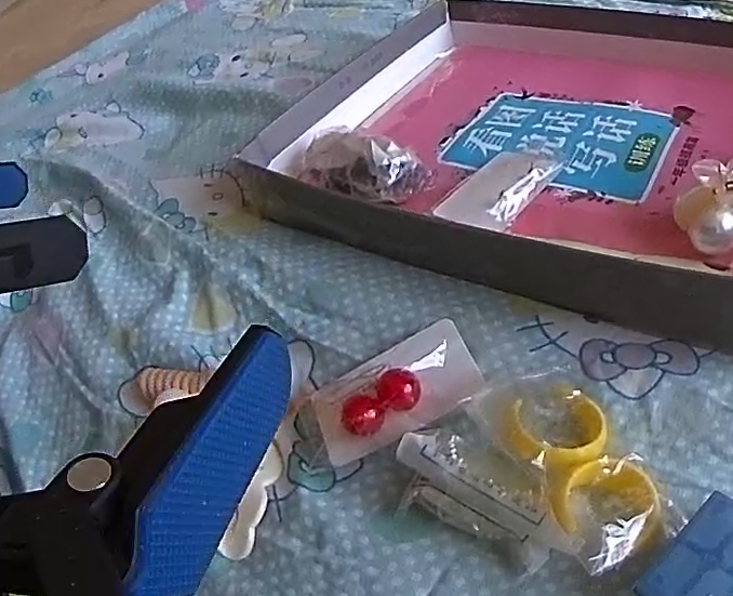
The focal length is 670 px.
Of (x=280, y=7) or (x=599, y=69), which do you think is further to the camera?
(x=280, y=7)

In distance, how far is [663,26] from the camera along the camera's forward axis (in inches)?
14.54

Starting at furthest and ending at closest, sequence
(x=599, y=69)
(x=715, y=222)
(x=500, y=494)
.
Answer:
1. (x=599, y=69)
2. (x=715, y=222)
3. (x=500, y=494)

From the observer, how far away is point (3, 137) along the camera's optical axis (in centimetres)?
57.4

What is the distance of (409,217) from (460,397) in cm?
8.3

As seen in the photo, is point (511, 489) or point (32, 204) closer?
point (511, 489)

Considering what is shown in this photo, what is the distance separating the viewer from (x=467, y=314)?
0.285 meters

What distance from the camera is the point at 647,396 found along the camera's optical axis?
0.235 metres

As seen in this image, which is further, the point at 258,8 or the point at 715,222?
the point at 258,8

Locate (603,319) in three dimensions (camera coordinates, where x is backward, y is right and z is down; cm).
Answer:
(-26.6, 9.8, 1.1)

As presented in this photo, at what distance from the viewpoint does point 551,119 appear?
36.6cm

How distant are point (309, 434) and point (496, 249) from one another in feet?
0.363

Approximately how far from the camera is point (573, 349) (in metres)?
0.259

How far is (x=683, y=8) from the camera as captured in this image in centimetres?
42.3

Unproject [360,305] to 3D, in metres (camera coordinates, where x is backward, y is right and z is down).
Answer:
(-0.305, -0.003, 0.004)

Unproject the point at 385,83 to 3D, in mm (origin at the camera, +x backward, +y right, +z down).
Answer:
(-437, 10, -144)

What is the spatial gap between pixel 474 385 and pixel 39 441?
23.4 centimetres

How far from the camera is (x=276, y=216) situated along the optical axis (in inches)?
14.35

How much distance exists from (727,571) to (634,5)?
435 mm

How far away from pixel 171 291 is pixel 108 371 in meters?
0.057

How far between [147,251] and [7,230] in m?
0.211

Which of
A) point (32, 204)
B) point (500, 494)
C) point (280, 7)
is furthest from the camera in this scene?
point (280, 7)

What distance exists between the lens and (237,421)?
109 millimetres
